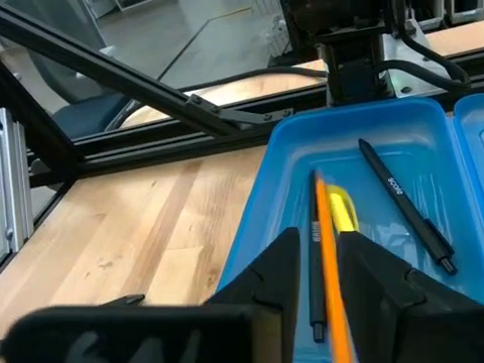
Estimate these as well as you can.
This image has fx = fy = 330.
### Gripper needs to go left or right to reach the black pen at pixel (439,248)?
right

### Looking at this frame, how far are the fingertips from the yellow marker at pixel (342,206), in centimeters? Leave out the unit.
12.7

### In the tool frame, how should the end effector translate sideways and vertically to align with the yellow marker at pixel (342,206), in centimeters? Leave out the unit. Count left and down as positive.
-2.9, 4.1

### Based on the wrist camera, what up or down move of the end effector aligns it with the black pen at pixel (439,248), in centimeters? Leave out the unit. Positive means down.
4.8

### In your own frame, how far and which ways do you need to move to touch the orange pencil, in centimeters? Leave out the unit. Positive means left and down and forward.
-1.8, 7.6, 4.2

